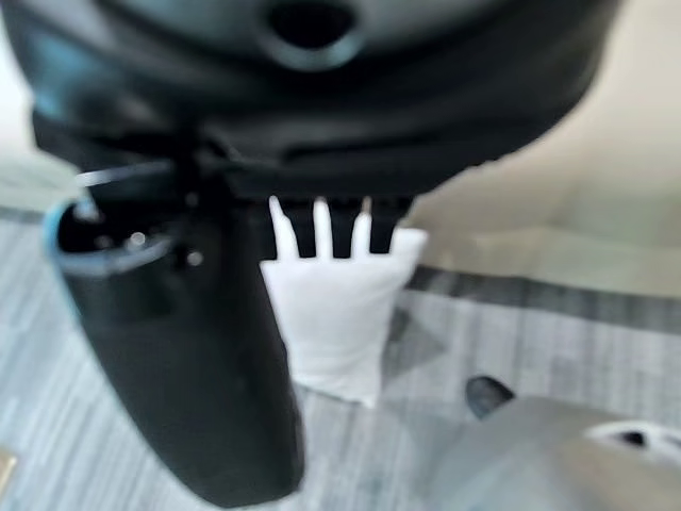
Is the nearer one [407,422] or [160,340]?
[160,340]

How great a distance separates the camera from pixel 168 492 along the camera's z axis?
0.65m

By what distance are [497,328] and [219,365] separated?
0.63m

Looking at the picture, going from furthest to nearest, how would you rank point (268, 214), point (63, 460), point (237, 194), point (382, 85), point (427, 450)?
1. point (63, 460)
2. point (427, 450)
3. point (268, 214)
4. point (237, 194)
5. point (382, 85)

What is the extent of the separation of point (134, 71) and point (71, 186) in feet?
2.74

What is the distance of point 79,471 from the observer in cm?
73.1

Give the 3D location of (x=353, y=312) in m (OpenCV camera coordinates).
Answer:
(0.018, 0.056, 0.390)

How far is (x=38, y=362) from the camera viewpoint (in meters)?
0.88

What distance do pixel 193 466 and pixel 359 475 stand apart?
0.59 m

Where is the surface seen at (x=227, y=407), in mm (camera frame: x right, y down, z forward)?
(-25, 31, 72)

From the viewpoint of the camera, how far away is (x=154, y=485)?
2.166 ft

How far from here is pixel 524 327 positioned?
1.924ft

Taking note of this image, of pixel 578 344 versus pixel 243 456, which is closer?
pixel 243 456

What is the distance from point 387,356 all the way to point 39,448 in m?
0.90

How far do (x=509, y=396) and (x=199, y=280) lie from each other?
2.006ft

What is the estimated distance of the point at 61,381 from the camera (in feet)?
2.73

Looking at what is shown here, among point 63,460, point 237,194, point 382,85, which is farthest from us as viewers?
point 63,460

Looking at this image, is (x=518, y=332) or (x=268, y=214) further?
(x=518, y=332)

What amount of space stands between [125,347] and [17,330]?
126.6 centimetres

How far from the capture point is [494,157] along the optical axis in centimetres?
5.9

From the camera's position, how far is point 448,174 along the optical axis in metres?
0.06

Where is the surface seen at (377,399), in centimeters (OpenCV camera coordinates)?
(7.3, 25.2, 60.8)

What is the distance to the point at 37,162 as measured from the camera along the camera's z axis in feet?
1.99
